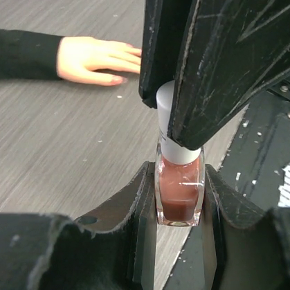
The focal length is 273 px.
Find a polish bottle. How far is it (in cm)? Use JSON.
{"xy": [179, 207], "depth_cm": 11.0}
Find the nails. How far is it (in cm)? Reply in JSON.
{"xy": [118, 81], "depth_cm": 41.3}
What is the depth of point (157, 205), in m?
0.112
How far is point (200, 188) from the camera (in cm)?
10.8
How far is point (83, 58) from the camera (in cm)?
39.4
